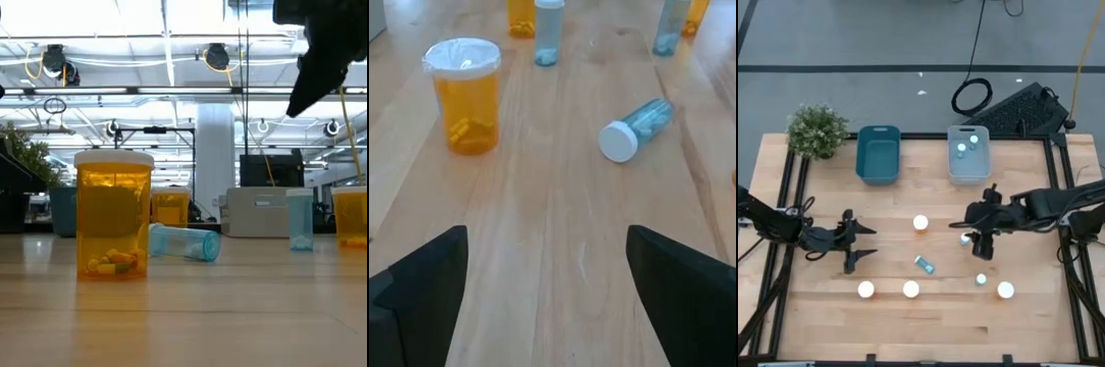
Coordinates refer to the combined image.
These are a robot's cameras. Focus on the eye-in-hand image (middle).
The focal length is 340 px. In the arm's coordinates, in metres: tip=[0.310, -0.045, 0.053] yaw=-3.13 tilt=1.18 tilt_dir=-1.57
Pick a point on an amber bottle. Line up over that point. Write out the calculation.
Amber bottle: at (464, 92)
Spot straight below the gripper: (538, 327)
Gap right in the image ≈ -0.043 m
Gap up in the image ≈ 0.115 m
Image right, in the arm's axes = (cos(yaw), sin(yaw)) = (cos(-3.13), sin(-3.13)) = (-1.000, -0.012)
Image up, in the arm's axes = (-sin(yaw), cos(yaw)) = (0.012, -1.000)
Move = gap right * image right + gap up * image up = -0.043 * (-1.000, -0.012) + 0.115 * (0.012, -1.000) = (0.044, -0.114) m
Target = tip + move = (0.310, -0.045) + (0.044, -0.114) = (0.354, -0.159) m
Distance to move = sqrt(0.044^2 + (-0.114)^2) = 0.122 m
Lined up before moving (within 0.02 m)? 0.122 >= 0.02, so no
